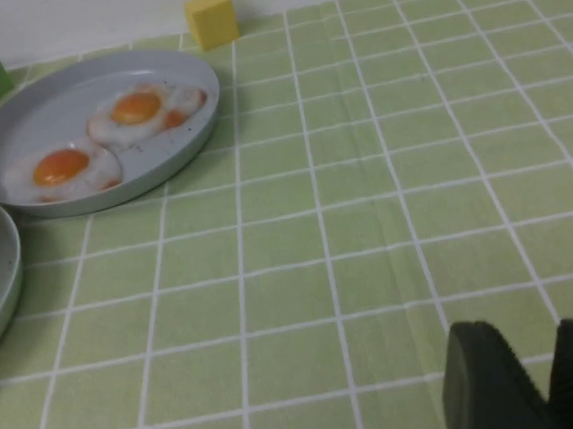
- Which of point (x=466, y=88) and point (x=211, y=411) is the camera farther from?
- Point (x=466, y=88)
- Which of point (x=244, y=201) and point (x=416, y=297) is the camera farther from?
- Point (x=244, y=201)
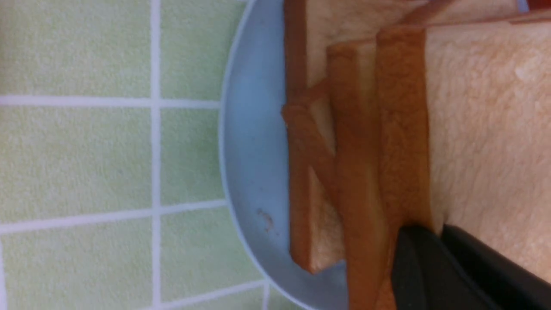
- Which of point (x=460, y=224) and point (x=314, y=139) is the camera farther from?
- Point (x=314, y=139)
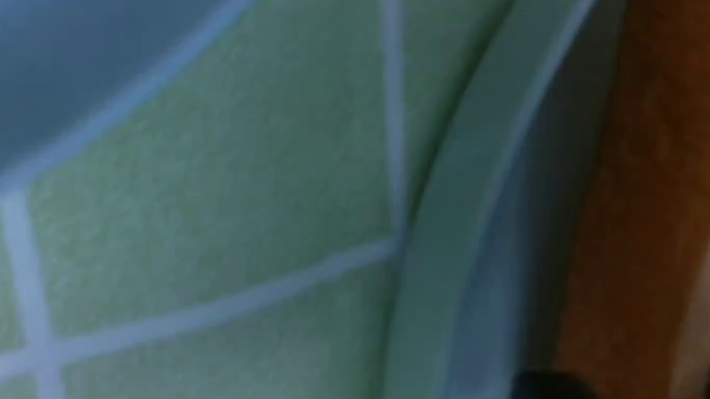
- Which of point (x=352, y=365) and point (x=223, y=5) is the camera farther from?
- Point (x=352, y=365)
